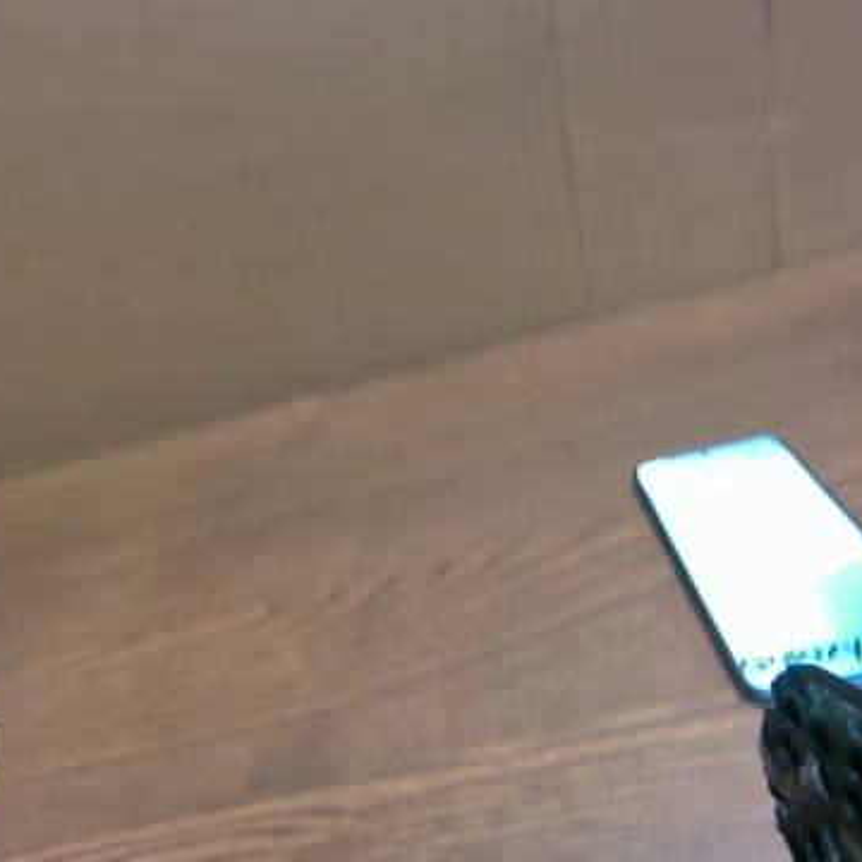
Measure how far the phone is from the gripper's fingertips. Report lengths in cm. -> 28.3
